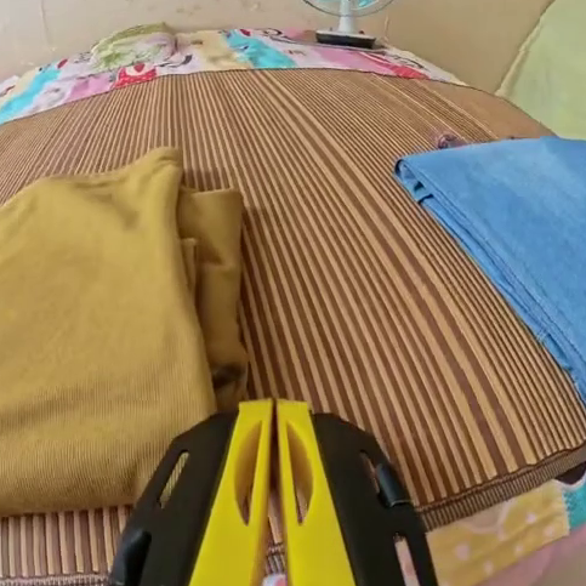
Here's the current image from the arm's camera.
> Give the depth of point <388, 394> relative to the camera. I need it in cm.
22.1 cm.
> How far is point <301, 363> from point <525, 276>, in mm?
222 mm.
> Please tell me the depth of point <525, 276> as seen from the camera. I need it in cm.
27.7 cm.
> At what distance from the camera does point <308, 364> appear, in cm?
23.2 cm.
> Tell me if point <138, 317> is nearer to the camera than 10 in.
Yes.
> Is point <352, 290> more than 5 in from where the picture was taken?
Yes.
